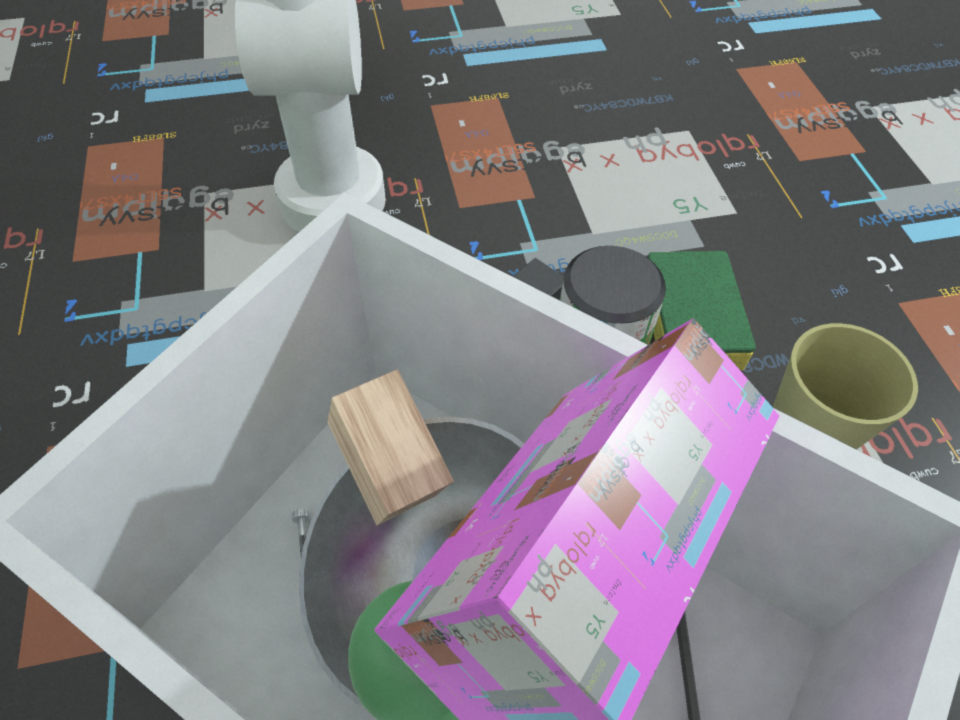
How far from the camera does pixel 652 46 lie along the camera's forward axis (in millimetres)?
847

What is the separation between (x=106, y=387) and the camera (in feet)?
1.877

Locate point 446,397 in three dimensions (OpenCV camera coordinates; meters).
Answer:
(-0.024, 0.027, 0.540)

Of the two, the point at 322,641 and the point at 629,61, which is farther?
the point at 629,61

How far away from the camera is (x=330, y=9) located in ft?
1.726

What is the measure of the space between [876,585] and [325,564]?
11.87 inches

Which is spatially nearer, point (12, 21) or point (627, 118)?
point (627, 118)

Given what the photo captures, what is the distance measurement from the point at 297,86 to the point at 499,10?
16.76 inches

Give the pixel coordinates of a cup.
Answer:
(846, 383)

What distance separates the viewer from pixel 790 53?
84.3 cm

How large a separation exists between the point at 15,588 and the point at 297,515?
0.603ft

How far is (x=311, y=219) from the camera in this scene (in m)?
0.644

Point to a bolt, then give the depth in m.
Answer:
(301, 520), 0.500 m

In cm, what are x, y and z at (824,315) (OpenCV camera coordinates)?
(28.7, -3.7, 62.3)

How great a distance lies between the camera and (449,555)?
30.7cm

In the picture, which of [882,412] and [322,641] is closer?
[322,641]

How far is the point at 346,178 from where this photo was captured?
2.107ft

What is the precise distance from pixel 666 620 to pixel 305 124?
475 millimetres

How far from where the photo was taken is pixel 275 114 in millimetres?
767
